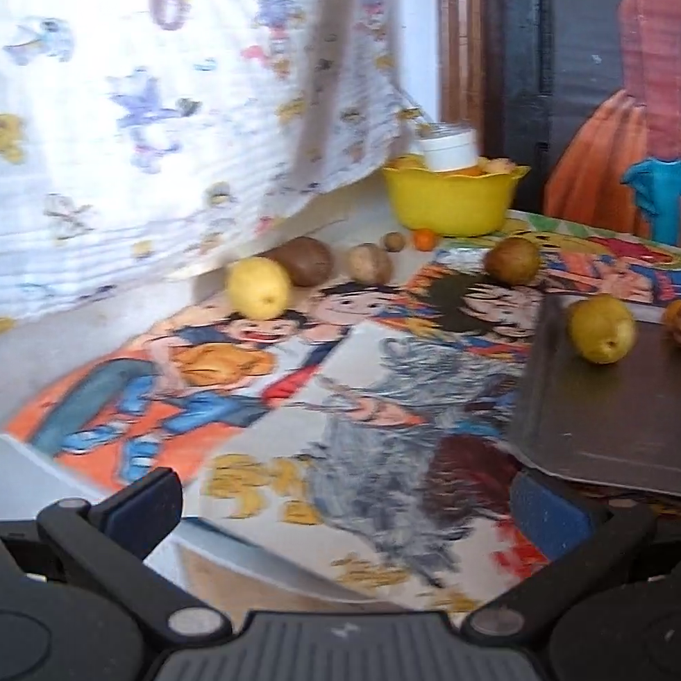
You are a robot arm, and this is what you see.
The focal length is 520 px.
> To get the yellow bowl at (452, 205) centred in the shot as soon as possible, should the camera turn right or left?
right
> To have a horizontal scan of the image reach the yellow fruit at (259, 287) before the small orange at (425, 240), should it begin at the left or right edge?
left
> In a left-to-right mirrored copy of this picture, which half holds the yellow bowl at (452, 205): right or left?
left
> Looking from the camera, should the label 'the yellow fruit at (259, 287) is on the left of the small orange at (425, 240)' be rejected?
no
